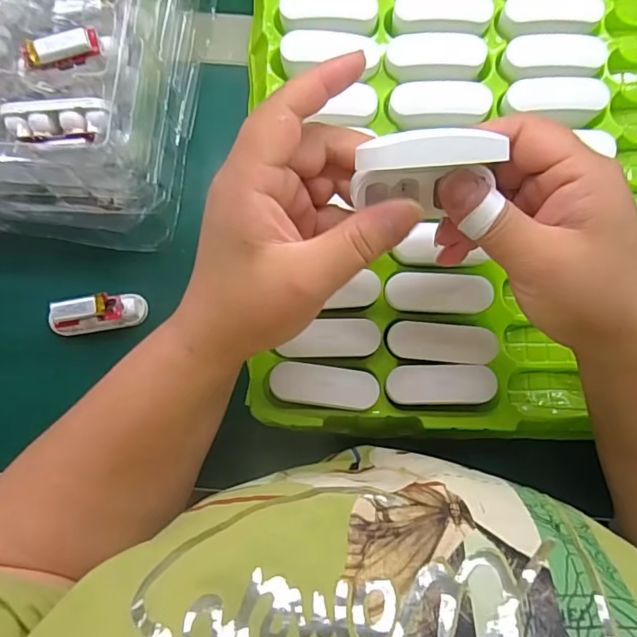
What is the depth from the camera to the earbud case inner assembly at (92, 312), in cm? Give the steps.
Opposite edges: (48, 322), (148, 305)
Actual size across the view ≈ 6.7 cm
Size in pixels = √((148 - 48)² + (322 - 305)²) = 101 px
Focal length ≈ 510 px
Depth = focal length · actual size / size in pixels = 510 · 6.7 / 101 = 33.8 cm
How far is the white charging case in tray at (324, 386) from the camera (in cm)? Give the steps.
Opposite edges: (268, 379), (379, 393)
Actual size across the view ≈ 6.8 cm
Size in pixels = √((379 - 268)² + (393 - 379)²) = 112 px
Depth = focal length · actual size / size in pixels = 510 · 6.8 / 112 = 31.0 cm
